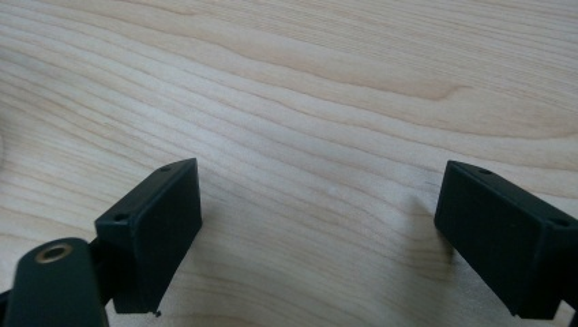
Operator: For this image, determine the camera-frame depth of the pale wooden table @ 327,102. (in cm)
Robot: Approximately 14.6 centimeters
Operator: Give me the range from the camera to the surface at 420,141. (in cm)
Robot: Approximately 14.0 centimeters
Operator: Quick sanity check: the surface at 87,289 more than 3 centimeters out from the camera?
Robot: Yes
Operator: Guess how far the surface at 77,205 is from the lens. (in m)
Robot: Approximately 0.135 meters
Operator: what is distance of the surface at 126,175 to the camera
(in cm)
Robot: Approximately 13.8 centimeters
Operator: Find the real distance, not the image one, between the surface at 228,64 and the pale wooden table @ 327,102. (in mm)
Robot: Approximately 55 millimeters
